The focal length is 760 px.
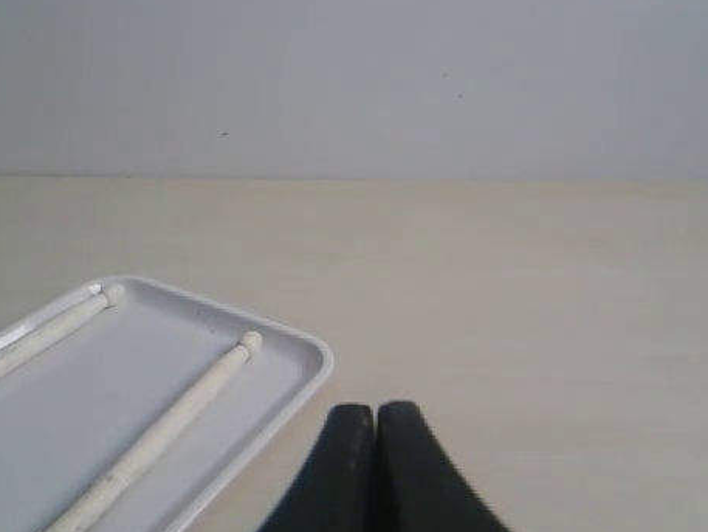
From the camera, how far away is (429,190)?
2.218 feet

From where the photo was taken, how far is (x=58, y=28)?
627 mm

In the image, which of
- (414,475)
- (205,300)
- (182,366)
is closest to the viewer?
(414,475)

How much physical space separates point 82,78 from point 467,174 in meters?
0.343

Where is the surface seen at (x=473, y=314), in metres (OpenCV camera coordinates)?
(0.079, 0.032, 0.503)

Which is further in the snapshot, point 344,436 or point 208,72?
point 208,72

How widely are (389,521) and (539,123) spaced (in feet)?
2.004

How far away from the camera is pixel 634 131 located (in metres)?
0.665

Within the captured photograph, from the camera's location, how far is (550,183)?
0.687 m

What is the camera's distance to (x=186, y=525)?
346mm

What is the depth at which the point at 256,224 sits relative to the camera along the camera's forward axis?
61.5 centimetres

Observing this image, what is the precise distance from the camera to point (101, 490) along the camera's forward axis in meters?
0.369

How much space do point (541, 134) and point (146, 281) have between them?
0.363 meters

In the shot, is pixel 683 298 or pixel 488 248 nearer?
pixel 683 298

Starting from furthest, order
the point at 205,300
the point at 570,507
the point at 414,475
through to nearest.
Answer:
the point at 205,300, the point at 570,507, the point at 414,475

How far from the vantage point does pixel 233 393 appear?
1.414 feet

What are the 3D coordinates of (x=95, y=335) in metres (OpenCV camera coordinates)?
(-0.161, 0.043, 0.480)

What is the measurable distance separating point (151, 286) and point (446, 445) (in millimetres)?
231

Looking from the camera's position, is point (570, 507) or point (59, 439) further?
point (59, 439)

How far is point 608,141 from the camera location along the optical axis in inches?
26.40

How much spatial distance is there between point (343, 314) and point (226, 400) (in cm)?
10.8

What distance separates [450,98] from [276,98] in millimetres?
149

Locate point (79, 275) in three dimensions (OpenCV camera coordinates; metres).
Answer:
(-0.193, 0.006, 0.544)
